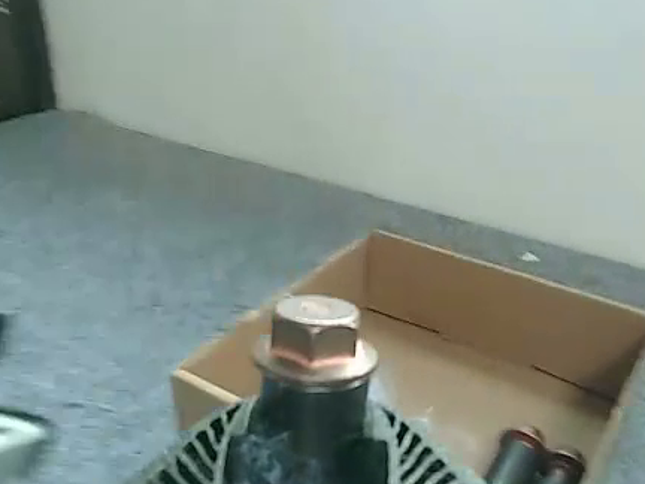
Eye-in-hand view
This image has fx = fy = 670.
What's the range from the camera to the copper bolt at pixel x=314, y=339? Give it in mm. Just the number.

103

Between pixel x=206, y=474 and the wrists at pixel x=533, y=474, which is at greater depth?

wrists at pixel x=533, y=474

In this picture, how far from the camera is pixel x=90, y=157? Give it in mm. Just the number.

628

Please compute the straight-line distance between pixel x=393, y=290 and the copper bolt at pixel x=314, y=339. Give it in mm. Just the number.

274

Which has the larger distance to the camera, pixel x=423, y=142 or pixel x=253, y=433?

pixel x=423, y=142

